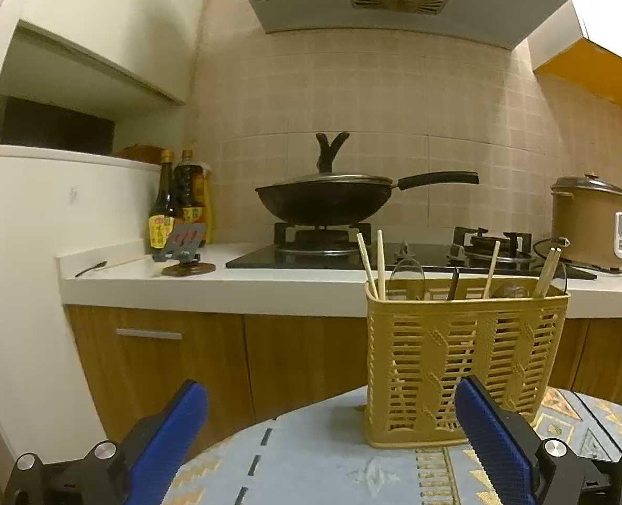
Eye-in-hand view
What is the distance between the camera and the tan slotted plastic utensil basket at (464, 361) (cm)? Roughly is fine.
23 cm
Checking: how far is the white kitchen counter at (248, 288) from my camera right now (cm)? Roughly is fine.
45 cm
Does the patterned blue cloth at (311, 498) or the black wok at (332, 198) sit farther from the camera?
the black wok
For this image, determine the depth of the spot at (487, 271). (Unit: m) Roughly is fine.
0.49 m
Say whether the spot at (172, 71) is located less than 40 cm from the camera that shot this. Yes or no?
no
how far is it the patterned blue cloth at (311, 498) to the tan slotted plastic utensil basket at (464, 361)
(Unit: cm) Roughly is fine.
17 cm
